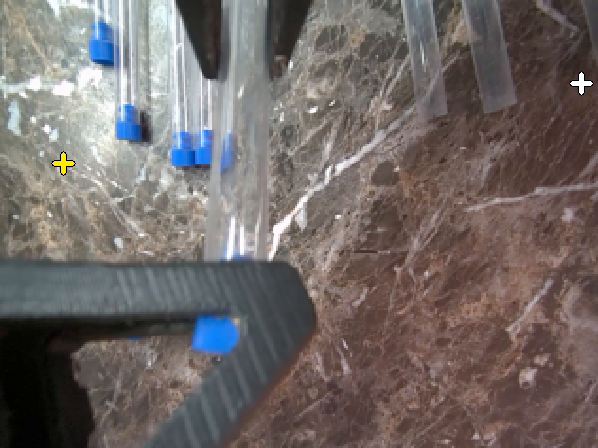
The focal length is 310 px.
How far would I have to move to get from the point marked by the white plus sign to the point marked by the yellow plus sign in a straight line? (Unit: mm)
324 mm
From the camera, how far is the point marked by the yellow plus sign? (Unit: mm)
192 mm
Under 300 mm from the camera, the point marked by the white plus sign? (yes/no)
yes
